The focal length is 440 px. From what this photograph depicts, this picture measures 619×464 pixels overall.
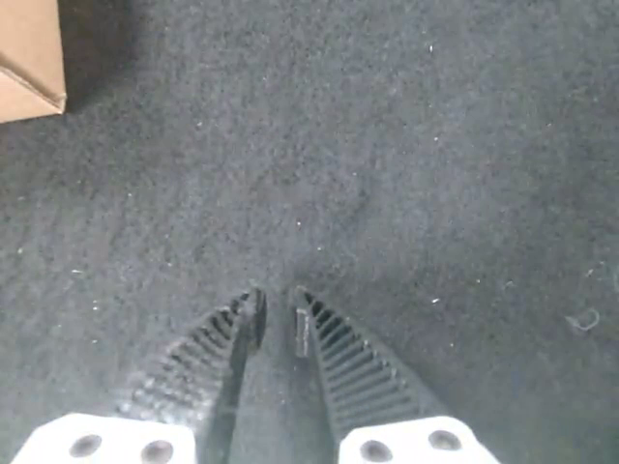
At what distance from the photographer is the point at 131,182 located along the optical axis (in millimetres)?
152

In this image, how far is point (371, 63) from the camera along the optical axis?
6.28 inches

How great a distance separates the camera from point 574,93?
15.3cm

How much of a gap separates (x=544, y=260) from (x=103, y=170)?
6.16 inches

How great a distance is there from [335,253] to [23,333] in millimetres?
106

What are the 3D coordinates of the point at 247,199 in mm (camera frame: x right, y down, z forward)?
(-19, -9, 149)

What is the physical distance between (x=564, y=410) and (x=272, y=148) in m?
0.13

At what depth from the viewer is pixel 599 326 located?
0.15 m

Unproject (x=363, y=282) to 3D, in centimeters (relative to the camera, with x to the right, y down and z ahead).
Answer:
(1.9, 1.8, 13.7)

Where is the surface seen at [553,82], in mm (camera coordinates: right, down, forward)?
(87, -50, 154)

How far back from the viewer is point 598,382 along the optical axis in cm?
14.4

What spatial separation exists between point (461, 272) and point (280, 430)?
7.3 cm

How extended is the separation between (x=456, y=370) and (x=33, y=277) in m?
0.14

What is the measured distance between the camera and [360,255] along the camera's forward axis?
144mm

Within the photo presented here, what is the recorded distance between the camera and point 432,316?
134 mm

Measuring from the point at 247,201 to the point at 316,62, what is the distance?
0.06 m

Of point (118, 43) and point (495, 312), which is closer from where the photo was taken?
point (495, 312)

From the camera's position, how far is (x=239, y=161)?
15.1cm

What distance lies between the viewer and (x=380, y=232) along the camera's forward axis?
14.6 cm
